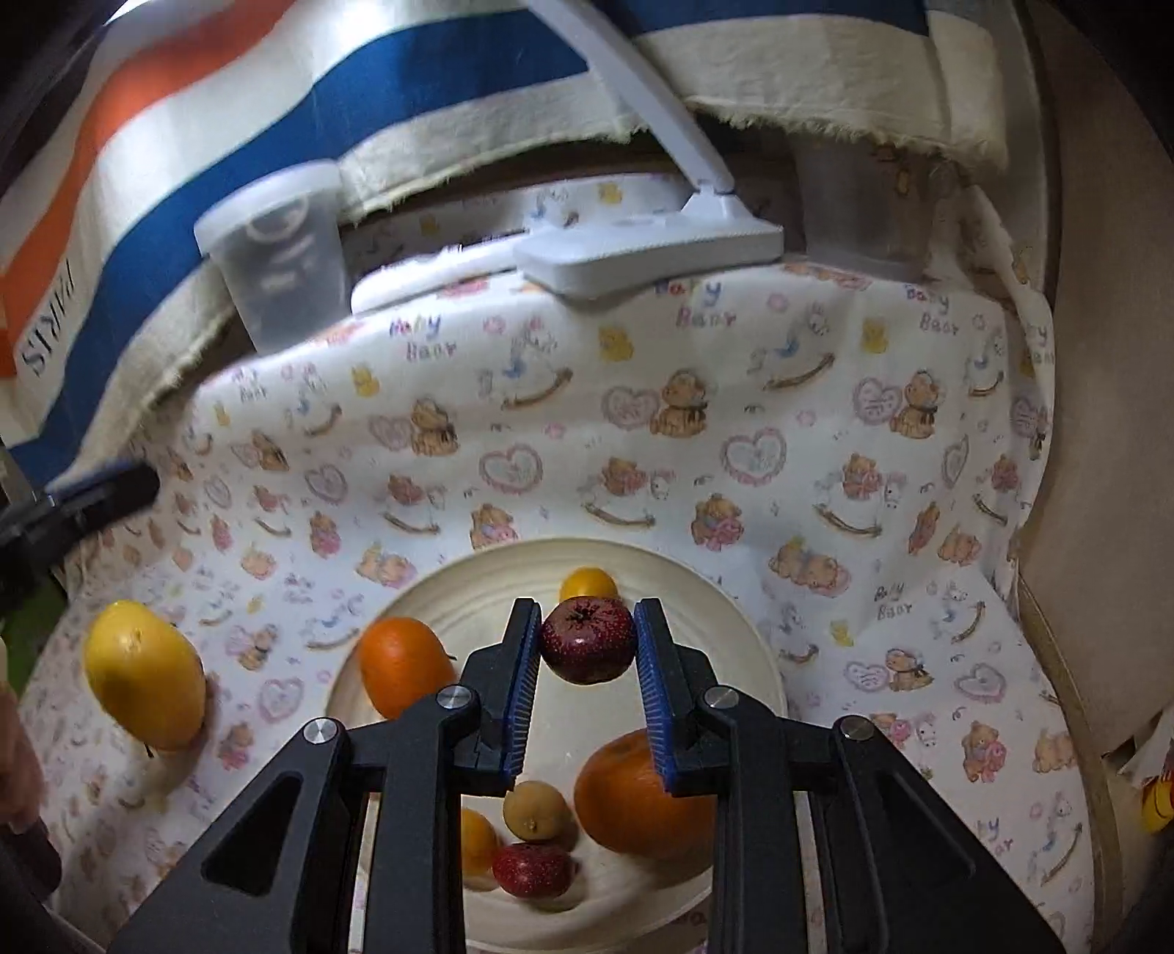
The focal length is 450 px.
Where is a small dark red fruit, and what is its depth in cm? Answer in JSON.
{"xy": [588, 641], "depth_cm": 10.9}
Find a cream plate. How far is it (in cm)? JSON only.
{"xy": [727, 632], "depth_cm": 18.1}
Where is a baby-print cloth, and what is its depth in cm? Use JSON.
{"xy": [734, 441], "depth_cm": 22.6}
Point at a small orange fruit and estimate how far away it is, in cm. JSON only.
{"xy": [478, 841], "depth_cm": 12.1}
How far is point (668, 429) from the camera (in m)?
0.226
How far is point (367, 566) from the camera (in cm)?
27.3
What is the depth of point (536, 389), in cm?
21.5
